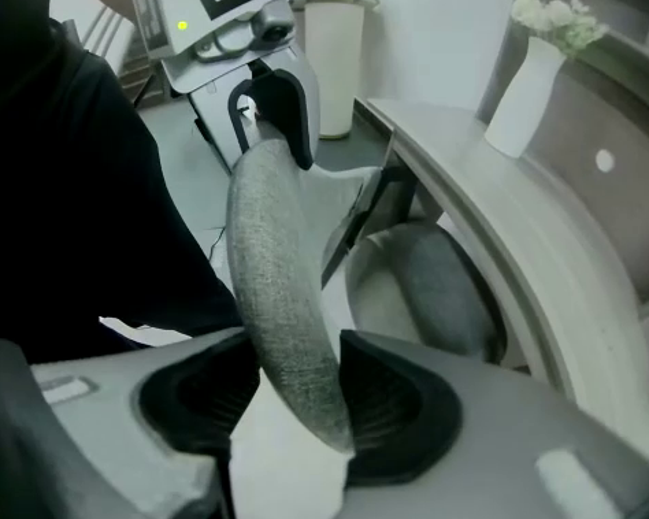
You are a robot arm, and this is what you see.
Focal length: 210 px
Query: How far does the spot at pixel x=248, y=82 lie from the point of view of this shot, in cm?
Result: 11.4 cm.
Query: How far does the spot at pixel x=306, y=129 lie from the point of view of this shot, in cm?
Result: 16.3 cm.
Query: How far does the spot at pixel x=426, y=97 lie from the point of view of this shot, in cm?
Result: 77.4 cm.
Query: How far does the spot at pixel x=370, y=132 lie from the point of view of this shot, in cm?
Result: 123.1 cm.
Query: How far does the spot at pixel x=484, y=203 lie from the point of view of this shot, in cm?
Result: 25.3 cm.
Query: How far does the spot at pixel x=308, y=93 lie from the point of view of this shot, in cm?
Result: 14.5 cm.
